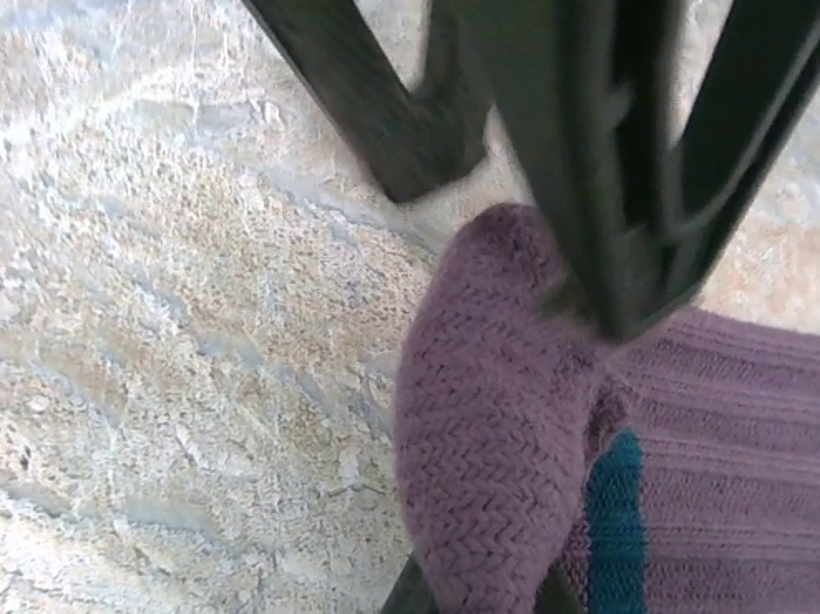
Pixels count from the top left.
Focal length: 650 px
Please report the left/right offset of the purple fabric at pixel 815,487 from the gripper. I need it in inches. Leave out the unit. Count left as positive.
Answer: -2.6
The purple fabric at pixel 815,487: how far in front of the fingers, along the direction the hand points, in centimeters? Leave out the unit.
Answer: 2.9
